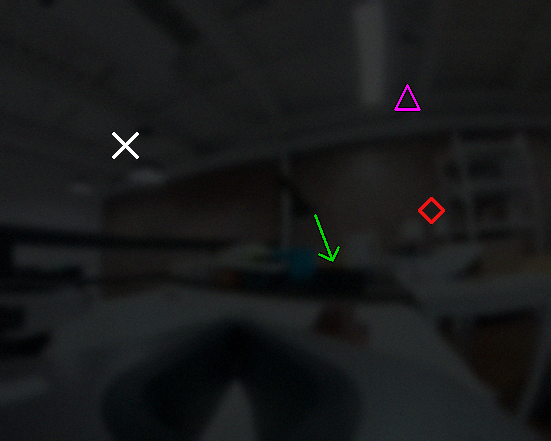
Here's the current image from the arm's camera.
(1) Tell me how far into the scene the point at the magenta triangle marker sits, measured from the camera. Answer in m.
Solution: The point at the magenta triangle marker appears at a camera distance of 2.27 m.
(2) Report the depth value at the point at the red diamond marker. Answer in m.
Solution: The range from the camera to the point at the red diamond marker is 2.52 m.
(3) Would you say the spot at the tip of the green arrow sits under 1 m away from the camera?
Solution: Yes.
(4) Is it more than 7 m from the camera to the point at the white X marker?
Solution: No.
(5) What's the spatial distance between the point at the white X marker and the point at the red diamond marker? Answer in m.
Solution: As the crow flies, the point at the white X marker to the point at the red diamond marker is 5.29 m.
